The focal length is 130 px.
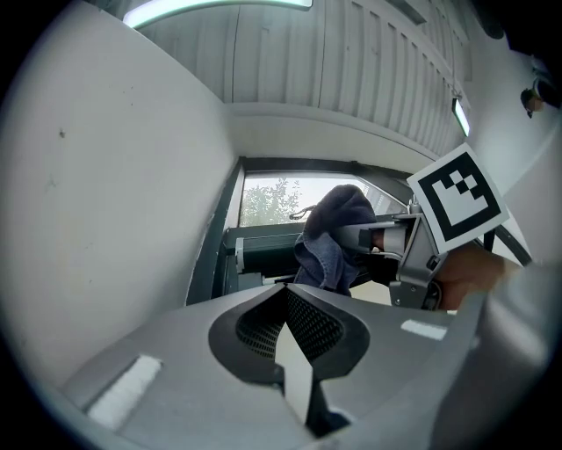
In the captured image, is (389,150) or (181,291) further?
(389,150)

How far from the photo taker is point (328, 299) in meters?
0.078

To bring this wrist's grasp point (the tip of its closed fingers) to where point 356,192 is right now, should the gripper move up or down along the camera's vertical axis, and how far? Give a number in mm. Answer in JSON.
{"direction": "up", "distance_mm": 92}

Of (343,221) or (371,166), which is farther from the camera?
(371,166)

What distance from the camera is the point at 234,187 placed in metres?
0.410

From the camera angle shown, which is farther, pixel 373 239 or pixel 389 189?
pixel 389 189

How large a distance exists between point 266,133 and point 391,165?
1341 mm

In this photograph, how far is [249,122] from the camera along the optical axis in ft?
2.436

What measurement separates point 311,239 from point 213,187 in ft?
0.903

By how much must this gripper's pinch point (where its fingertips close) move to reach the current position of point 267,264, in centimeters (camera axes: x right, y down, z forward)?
(-3.0, 0.7, 7.1)

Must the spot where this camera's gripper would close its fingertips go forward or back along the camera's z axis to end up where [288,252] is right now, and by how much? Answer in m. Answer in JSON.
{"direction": "forward", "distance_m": 0.078}

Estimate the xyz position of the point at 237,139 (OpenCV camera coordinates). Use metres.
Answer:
(-0.306, -0.561, 0.789)

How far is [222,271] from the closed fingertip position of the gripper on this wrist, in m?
0.122

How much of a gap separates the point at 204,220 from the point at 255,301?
0.208 metres

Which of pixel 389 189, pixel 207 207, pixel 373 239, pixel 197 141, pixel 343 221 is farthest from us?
pixel 389 189

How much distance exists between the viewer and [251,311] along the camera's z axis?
6.8 centimetres

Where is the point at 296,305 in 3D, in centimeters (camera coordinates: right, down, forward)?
(1.0, 6.2, 8.8)

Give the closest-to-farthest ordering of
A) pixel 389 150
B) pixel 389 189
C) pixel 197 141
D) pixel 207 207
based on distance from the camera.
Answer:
pixel 197 141, pixel 207 207, pixel 389 189, pixel 389 150

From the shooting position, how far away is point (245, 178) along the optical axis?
2.862ft

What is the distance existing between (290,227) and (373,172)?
932 mm

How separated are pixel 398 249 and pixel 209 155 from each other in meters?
0.381

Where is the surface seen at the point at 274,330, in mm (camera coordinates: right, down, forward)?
(-6, 84, 86)

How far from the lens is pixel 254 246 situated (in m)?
0.183

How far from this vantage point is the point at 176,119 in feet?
0.404

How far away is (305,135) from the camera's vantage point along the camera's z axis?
862 mm

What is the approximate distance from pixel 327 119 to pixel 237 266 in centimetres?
116.4

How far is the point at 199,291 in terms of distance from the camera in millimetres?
136
